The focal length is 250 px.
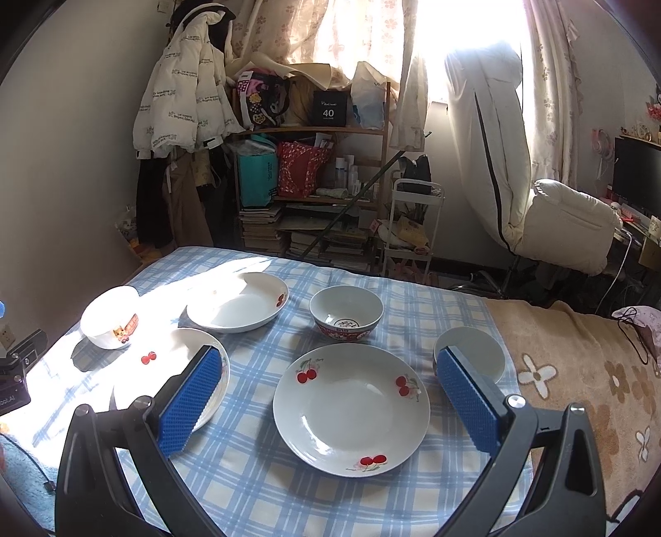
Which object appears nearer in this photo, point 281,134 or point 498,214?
point 498,214

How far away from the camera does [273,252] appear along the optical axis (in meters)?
1.25

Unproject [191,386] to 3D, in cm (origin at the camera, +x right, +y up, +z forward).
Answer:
(-4.7, -3.8, 7.1)

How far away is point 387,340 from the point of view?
15.64 inches

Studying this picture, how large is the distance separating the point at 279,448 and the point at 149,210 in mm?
1192

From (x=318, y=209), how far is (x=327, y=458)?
1.07m

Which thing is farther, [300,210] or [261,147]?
[300,210]

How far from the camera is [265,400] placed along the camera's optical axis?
0.957ft

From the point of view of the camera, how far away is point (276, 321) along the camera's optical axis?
1.376ft

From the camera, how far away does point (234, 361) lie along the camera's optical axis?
0.34m

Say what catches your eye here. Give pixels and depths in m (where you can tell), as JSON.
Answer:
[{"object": "beige flowered blanket", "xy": [578, 372]}, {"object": "white bowl", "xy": [111, 319]}, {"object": "red-patterned bowl", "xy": [345, 313], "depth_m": 0.432}, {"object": "blue checked cloth", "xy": [256, 475], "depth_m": 0.206}]

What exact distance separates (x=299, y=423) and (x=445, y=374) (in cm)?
24.1

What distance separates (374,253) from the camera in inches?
48.04

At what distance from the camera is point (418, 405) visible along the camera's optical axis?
275 mm

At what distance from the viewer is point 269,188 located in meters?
1.08

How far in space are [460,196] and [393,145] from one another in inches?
21.97

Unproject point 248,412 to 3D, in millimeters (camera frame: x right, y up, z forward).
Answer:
(-103, -174, 274)

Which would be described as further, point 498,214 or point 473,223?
point 473,223
